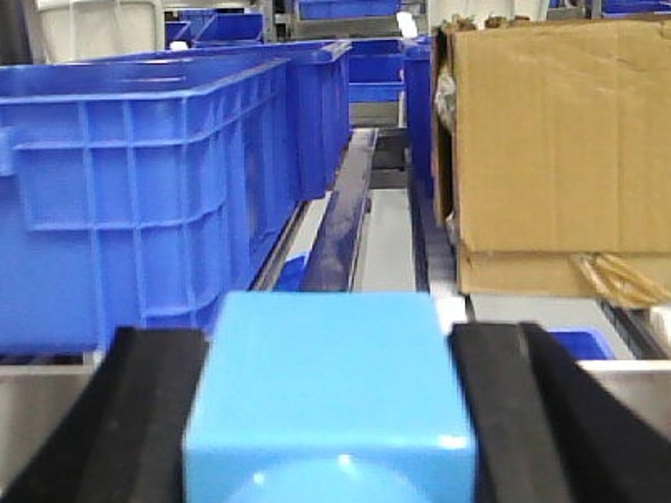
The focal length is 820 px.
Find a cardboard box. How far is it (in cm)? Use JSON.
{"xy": [646, 146], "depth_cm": 52.8}
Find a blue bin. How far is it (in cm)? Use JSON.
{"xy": [39, 190], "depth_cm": 48.0}
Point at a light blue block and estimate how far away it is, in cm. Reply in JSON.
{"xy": [333, 454], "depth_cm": 8.5}
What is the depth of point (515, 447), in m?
0.087
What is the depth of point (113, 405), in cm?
9.1
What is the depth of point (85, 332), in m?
0.502
